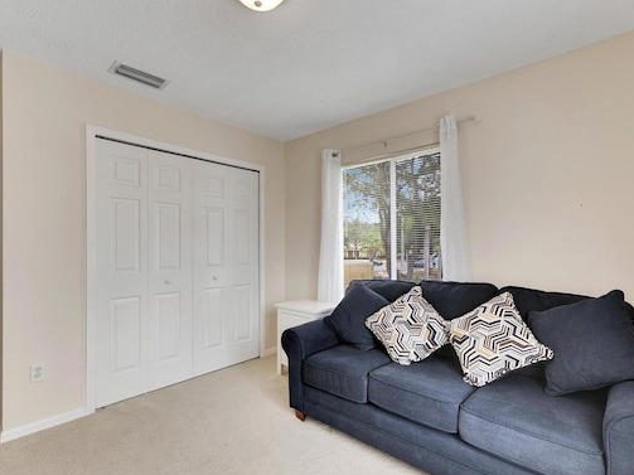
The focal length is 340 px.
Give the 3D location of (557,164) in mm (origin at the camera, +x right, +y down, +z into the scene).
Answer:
(1595, -481, 2199)

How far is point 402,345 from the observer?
2084 millimetres

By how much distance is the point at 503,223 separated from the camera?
2407 mm

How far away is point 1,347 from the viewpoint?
7.35 ft

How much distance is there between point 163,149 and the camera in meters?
3.01

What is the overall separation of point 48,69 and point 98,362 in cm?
210

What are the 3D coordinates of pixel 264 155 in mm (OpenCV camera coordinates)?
(-579, -907, 3840)

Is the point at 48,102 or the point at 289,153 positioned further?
the point at 289,153

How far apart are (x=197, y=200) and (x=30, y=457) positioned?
210 cm

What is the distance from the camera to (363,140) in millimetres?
3284

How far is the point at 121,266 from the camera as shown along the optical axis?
2.74 m

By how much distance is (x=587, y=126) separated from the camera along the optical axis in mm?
2092

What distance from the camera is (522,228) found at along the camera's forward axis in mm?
2326

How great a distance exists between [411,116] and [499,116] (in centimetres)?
72

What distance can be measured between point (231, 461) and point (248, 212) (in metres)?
2.36

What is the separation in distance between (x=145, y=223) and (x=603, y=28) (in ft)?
11.1

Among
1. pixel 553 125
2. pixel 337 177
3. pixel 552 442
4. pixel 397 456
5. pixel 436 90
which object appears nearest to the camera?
pixel 552 442

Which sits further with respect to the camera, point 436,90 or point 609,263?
point 436,90

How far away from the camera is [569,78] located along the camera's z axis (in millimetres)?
2166

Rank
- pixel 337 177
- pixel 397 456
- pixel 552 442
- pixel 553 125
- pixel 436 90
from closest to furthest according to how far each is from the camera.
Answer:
pixel 552 442, pixel 397 456, pixel 553 125, pixel 436 90, pixel 337 177

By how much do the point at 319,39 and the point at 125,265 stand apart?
86.4 inches

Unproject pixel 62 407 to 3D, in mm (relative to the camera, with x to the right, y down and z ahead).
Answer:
(-1752, 1178, 2399)

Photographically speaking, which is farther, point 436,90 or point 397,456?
point 436,90
